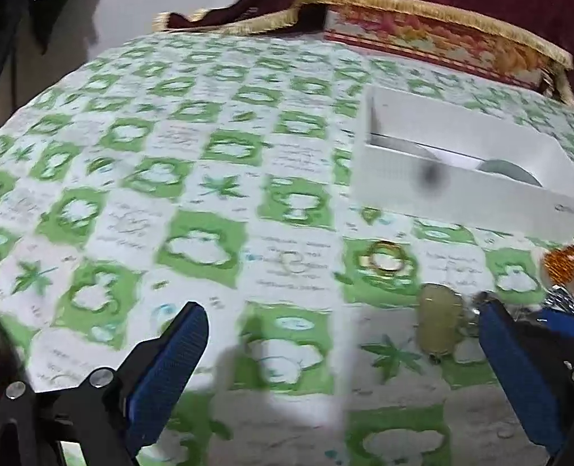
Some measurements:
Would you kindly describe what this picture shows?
A gripper with dark, blue-edged fingers reaches over a table with a green and white patterned cloth, where a few small objects lie near a white open box.
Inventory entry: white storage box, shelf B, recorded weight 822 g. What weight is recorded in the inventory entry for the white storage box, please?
The recorded weight is 822 g.
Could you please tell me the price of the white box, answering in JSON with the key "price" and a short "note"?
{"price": null, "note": "The price can't be told from the photo."}
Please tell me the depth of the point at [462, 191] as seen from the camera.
~0.197 m
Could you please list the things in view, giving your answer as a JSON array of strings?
["green and white patterned tablecloth", "white open box", "yellowish ring-shaped object", "small greenish-beige object", "dark red cloth with gold trim", "dark gripper fingers with blue edges"]
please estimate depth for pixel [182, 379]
~0.096 m
